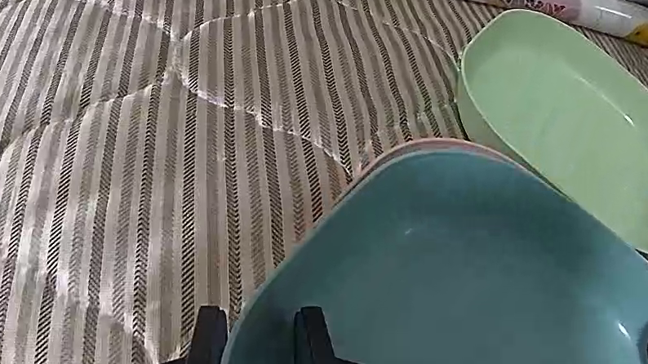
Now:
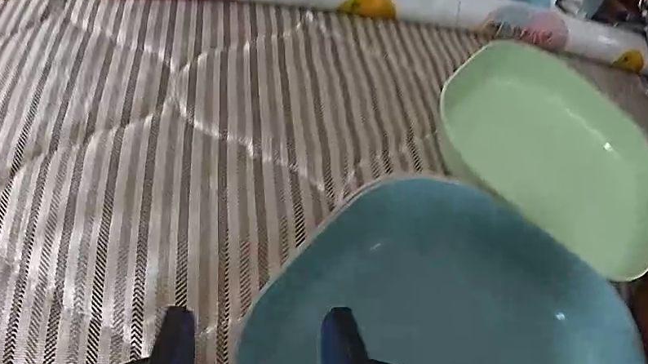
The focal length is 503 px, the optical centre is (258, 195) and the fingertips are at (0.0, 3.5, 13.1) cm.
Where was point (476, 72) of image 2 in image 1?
[492, 39]
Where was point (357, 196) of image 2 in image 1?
[377, 168]
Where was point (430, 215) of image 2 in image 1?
[457, 190]
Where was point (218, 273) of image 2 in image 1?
[228, 252]
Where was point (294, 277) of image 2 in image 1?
[314, 254]
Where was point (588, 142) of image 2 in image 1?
[609, 113]
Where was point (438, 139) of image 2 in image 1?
[458, 107]
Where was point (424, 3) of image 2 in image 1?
out of view
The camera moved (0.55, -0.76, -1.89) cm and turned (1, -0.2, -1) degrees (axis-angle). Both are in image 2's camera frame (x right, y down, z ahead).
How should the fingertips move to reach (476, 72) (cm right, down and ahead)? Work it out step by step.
Match in image 1: (492, 39)
Lens distortion: too large to triangulate
Depth by eye ~ 26.8 cm
Right of the camera ~ 12.7 cm
Down from the camera ~ -7.2 cm
From the fingertips = (right, down, depth) - fingertips = (12.7, -7.2, 26.8) - (0.0, 3.5, 13.1) = (12.7, -10.7, 13.7) cm
Between the fingers? no
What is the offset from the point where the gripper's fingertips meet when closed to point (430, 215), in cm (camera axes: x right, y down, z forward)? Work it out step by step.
Match in image 1: (457, 190)
Lens distortion: too large to triangulate
Depth by eye ~ 19.6 cm
Right of the camera ~ 7.0 cm
Down from the camera ~ 0.8 cm
From the fingertips = (right, down, depth) - fingertips = (7.0, 0.8, 19.6) - (0.0, 3.5, 13.1) = (7.0, -2.7, 6.5) cm
Between the fingers? no
